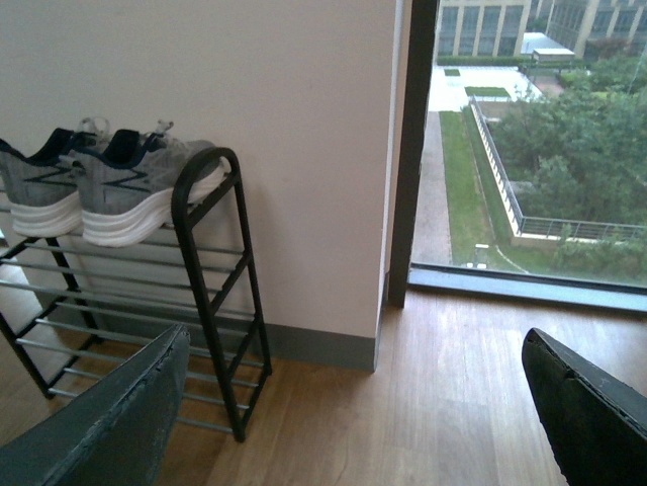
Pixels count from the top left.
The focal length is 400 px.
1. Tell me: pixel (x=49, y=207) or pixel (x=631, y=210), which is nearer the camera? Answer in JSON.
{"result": "pixel (x=49, y=207)"}
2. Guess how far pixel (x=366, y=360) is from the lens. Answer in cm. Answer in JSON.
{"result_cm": 87.0}
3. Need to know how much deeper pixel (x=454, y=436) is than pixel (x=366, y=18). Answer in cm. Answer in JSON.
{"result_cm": 25.6}
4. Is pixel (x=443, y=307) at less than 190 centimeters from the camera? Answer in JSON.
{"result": true}
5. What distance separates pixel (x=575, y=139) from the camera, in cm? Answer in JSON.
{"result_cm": 89.4}
